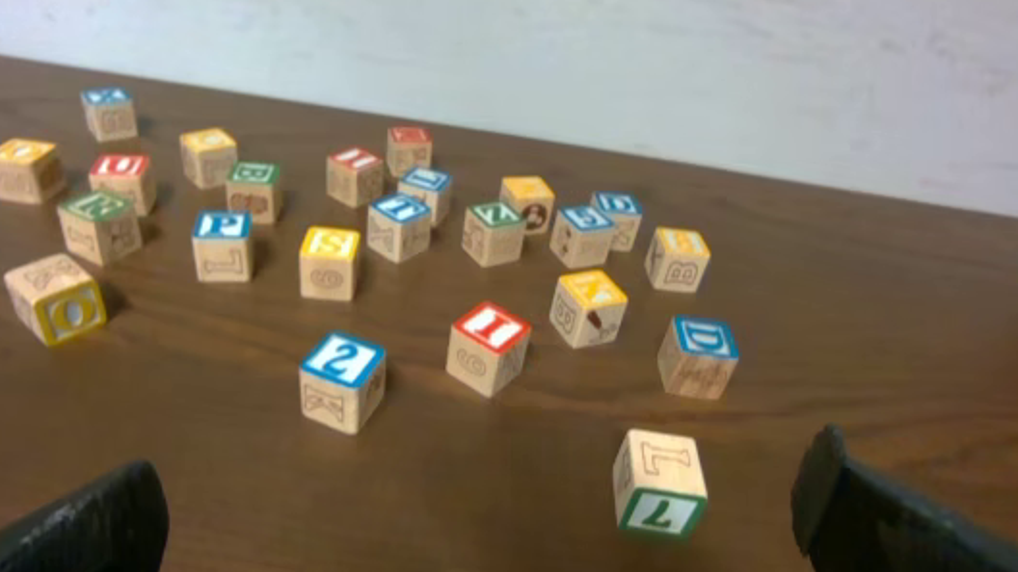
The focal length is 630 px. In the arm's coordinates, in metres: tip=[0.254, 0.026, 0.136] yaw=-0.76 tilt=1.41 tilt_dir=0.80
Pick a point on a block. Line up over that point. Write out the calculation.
Block: pixel (346, 364)
Going straight down, the gripper lands: below the picture
Gap right in the picture ≈ -0.047 m
Gap up in the picture ≈ 0.153 m
Picture right, in the arm's axes = (cos(yaw), sin(yaw)) = (cos(-0.76), sin(-0.76)) = (0.725, -0.689)
Picture up, in the arm's axes = (-sin(yaw), cos(yaw)) = (0.689, 0.725)
Move = gap right × picture right + gap up × picture up = -0.047 × (0.725, -0.689) + 0.153 × (0.689, 0.725) = (0.071, 0.143) m
Target = tip + move = (0.254, 0.026) + (0.071, 0.143) = (0.325, 0.169) m
Length of the move = √(0.071² + 0.143²) = 0.160 m
Lined up already (within 0.02 m)? 0.160 ≥ 0.02, so no
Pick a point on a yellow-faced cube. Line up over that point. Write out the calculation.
Yellow-faced cube: pixel (53, 289)
Going straight down, the gripper lands: below the picture
Gap right in the picture ≈ -0.191 m
Gap up in the picture ≈ 0.182 m
Picture right, in the arm's axes = (cos(yaw), sin(yaw)) = (cos(-0.76), sin(-0.76)) = (0.725, -0.689)
Picture up, in the arm's axes = (-sin(yaw), cos(yaw)) = (0.689, 0.725)
Move = gap right × picture right + gap up × picture up = -0.191 × (0.725, -0.689) + 0.182 × (0.689, 0.725) = (-0.013, 0.264) m
Target = tip + move = (0.254, 0.026) + (-0.013, 0.264) = (0.241, 0.290) m
Length of the move = √((-0.013)² + 0.264²) = 0.264 m
Lined up already (within 0.02 m)? 0.264 ≥ 0.02, so no
